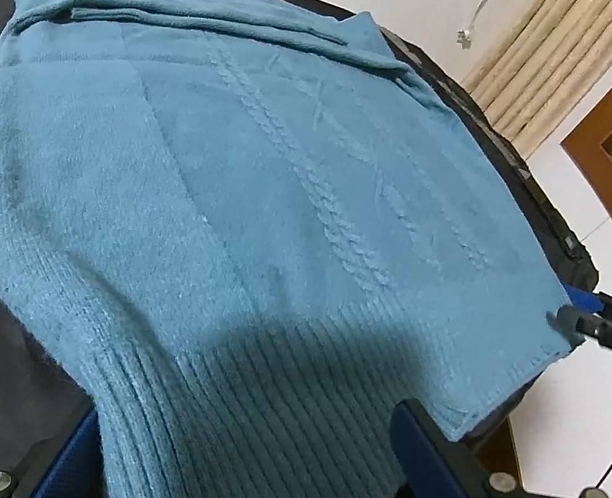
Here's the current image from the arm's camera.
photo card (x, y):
no photo card visible
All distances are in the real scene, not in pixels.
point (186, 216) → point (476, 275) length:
8 inches
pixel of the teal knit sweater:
(233, 197)
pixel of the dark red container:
can't see any dark red container
